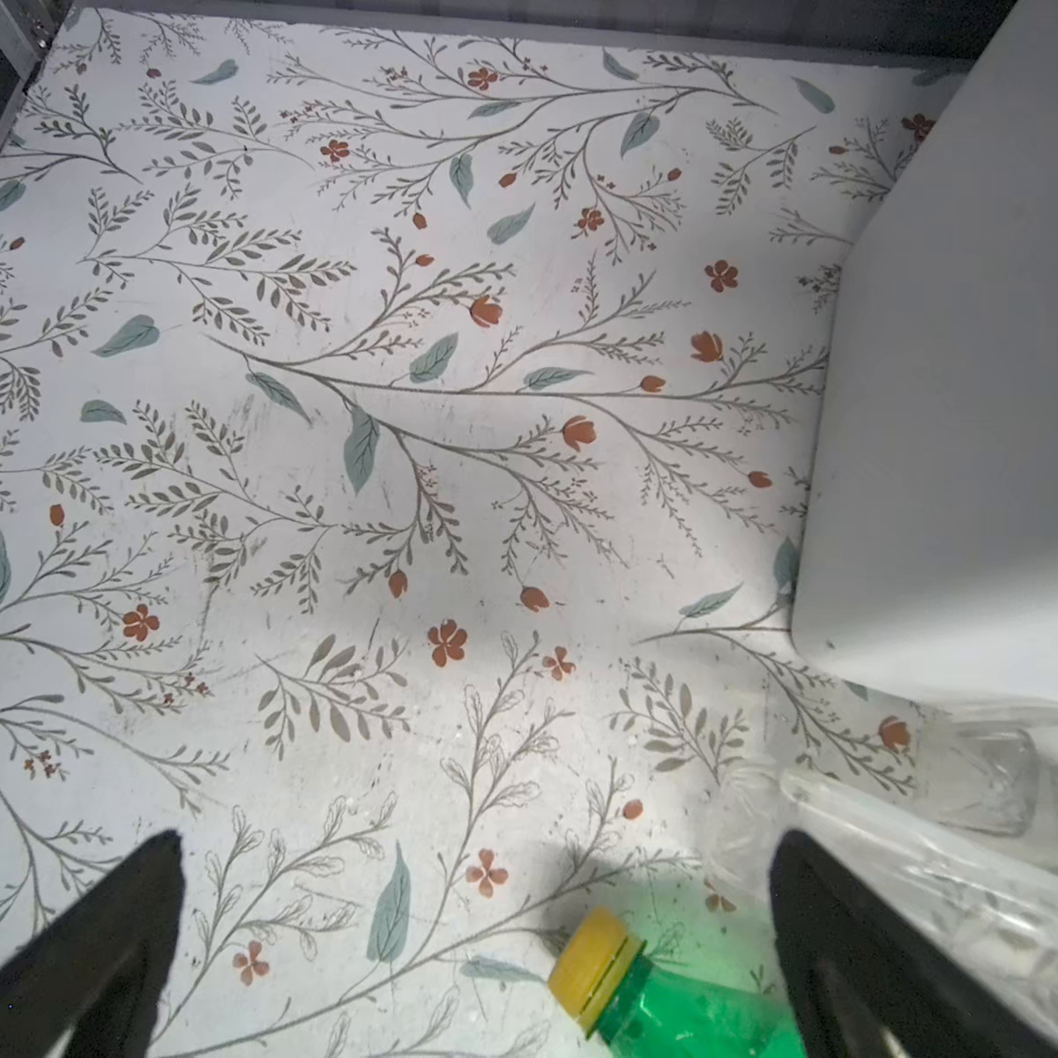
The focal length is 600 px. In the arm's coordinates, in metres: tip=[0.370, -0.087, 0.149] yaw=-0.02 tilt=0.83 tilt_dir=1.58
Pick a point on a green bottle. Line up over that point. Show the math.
Green bottle: pixel (651, 1011)
Spot straight below the gripper: (479, 815)
Gap right in the image: about 0.051 m
Gap up in the image: about -0.049 m
Image right, in the arm's axes = (cos(yaw), sin(yaw)) = (cos(-0.02), sin(-0.02)) = (1.000, -0.020)
Image up, in the arm's axes = (-sin(yaw), cos(yaw)) = (0.020, 1.000)
Move = gap right * image right + gap up * image up = 0.051 * (1.000, -0.020) + (-0.049) * (0.020, 1.000) = (0.050, -0.050) m
Target = tip + move = (0.370, -0.087) + (0.050, -0.050) = (0.420, -0.137) m
Distance to move = sqrt(0.050^2 + (-0.050)^2) = 0.071 m
Lined up before the move (within 0.02 m)? 0.071 >= 0.02, so no
